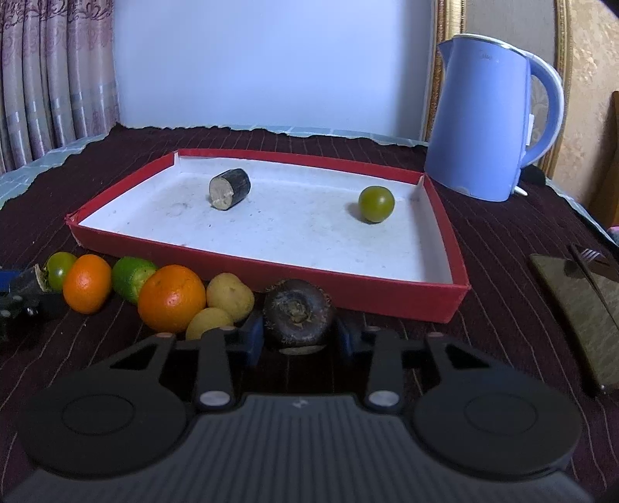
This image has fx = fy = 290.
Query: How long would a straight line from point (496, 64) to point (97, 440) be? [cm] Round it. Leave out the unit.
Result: 46
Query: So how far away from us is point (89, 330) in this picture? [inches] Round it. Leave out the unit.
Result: 6
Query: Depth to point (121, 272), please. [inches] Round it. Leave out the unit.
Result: 6
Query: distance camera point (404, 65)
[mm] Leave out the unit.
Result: 653
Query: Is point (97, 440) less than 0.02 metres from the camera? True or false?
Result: False.
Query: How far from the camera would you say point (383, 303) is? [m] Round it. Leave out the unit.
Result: 0.17
